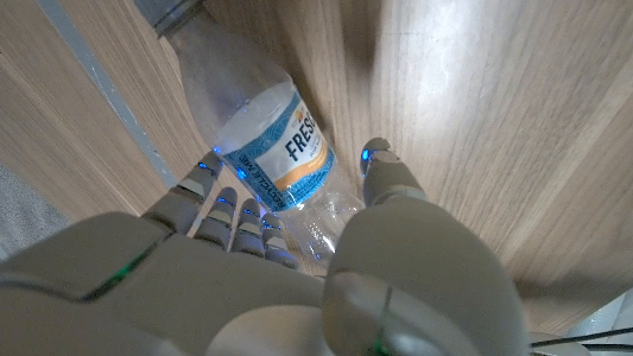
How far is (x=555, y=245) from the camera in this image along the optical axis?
24.3 cm

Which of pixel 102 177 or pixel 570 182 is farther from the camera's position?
pixel 102 177

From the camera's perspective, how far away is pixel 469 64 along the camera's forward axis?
0.159 metres

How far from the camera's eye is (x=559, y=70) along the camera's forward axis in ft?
0.504

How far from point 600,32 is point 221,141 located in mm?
198

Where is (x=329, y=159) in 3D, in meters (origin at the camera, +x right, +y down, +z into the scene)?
(0.008, -0.011, 0.181)

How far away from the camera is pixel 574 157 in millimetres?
185

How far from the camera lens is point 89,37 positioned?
0.614 ft

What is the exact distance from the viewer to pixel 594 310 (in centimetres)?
29.8

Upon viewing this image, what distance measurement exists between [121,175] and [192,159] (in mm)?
116

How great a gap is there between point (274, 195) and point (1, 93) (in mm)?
302

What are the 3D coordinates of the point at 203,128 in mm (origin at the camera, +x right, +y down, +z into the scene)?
(-66, -27, 151)

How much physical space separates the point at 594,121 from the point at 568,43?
0.054 m

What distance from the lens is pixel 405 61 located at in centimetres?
16.3

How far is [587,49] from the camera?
145mm

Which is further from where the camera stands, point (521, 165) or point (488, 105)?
point (521, 165)

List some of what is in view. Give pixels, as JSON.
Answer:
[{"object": "water bottle", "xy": [247, 129]}]

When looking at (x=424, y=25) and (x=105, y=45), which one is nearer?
(x=424, y=25)
